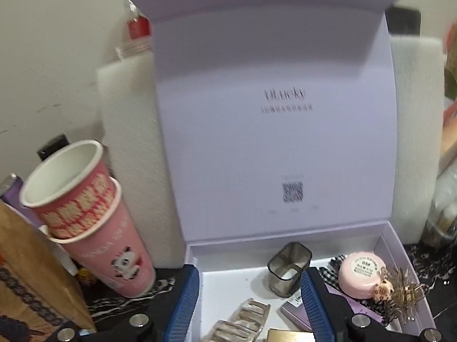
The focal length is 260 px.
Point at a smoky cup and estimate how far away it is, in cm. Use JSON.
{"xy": [289, 267], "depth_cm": 24.2}
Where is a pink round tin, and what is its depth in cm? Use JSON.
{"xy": [363, 273], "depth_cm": 22.2}
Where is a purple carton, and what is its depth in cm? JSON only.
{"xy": [296, 310], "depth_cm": 23.3}
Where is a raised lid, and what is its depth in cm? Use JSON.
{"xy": [273, 112], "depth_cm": 20.9}
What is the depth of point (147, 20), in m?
0.255
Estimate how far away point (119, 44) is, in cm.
29.4
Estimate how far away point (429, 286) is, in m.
0.244
